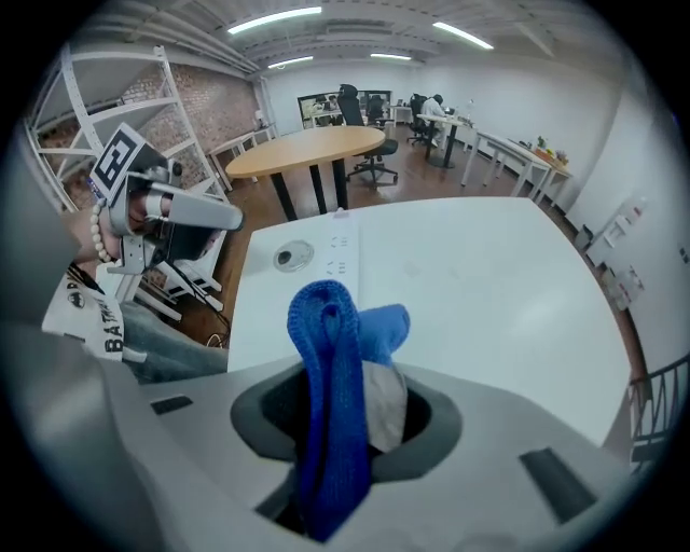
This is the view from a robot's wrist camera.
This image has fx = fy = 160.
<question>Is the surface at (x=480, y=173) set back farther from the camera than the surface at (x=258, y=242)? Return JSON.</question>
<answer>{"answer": true}</answer>
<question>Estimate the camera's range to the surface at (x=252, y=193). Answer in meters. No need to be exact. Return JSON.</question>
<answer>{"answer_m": 2.1}</answer>
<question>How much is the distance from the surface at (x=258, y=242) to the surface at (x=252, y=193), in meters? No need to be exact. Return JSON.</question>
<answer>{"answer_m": 2.5}</answer>
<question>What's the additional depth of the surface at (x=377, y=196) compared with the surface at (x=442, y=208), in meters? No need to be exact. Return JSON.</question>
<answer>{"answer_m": 1.4}</answer>
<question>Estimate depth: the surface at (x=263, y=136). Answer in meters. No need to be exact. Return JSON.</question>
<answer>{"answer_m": 3.0}</answer>
